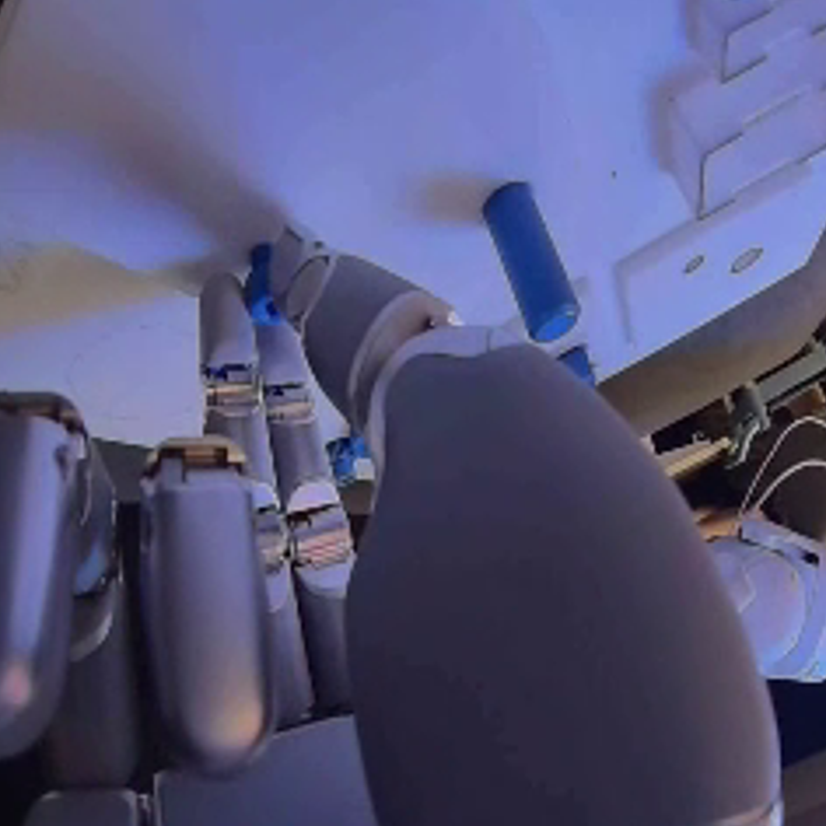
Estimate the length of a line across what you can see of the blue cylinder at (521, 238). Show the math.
Actual size ≈ 4.0 cm
Opposite edges: (501, 187), (559, 333)
Size in the image = √((559 - 501)² + (333 - 187)²) = 157 px
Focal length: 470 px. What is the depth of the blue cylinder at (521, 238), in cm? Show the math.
Depth = focal length · actual size / size in the image = 470 · 4.0 / 157 = 12.0 cm
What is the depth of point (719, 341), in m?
0.381
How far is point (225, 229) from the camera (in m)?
0.127
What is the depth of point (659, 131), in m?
0.138
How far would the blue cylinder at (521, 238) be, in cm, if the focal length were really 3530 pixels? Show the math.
Depth = focal length · actual size / size in the image = 3530 · 4.0 / 157 = 89.9 cm
